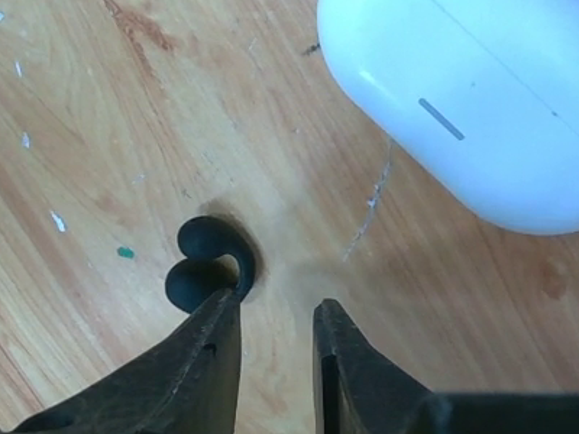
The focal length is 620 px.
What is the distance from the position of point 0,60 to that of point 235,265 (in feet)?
0.286

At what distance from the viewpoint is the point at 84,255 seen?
0.632 feet

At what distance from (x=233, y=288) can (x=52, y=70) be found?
0.076m

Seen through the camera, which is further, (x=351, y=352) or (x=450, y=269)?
(x=450, y=269)

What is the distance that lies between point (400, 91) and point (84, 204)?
112mm

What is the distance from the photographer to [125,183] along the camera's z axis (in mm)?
173

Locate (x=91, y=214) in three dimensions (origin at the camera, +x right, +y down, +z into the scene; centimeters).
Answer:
(-5.8, -0.1, 18.4)

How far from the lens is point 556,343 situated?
0.139 metres

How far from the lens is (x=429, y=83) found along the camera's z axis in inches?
4.08

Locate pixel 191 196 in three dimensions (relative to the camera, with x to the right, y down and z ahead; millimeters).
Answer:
(-26, -5, 165)

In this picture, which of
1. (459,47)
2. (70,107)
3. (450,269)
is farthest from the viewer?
(70,107)

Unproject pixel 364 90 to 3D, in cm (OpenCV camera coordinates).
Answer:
(1.3, -2.3, 11.2)

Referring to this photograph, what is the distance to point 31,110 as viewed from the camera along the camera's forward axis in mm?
177

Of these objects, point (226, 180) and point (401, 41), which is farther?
point (226, 180)

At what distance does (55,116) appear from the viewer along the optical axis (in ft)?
0.571

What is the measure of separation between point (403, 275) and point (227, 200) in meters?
0.048

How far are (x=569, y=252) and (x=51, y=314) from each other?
16.5 centimetres

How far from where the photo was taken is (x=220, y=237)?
161mm

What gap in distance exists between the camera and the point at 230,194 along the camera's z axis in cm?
16.0

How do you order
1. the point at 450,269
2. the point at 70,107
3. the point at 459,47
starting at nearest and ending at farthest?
the point at 459,47 < the point at 450,269 < the point at 70,107

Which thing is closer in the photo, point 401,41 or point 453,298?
point 401,41

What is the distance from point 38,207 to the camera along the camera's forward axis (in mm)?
193
